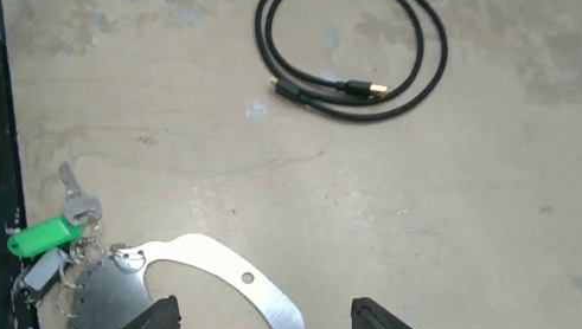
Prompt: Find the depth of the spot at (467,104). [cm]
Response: 43.1 cm.

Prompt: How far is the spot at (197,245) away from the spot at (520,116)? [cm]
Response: About 28.1 cm, straight-line.

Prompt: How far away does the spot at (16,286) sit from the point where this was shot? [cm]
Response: Close to 32.4 cm.

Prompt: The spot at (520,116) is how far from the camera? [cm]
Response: Maybe 43.1 cm.

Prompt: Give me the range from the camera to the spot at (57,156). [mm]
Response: Its depth is about 373 mm.

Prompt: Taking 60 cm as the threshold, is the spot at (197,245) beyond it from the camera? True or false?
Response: false

